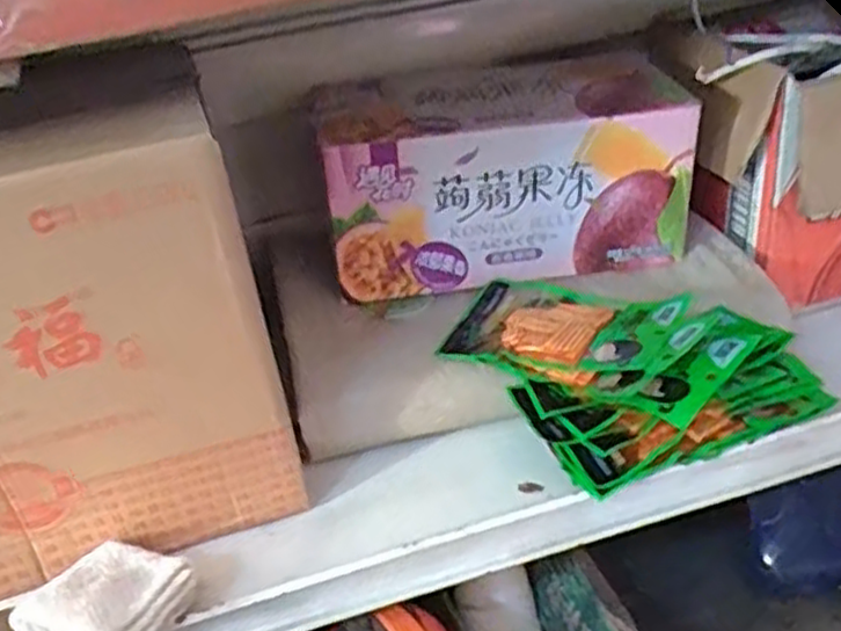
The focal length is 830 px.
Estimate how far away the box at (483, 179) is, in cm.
70.2
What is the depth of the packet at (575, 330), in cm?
63.0
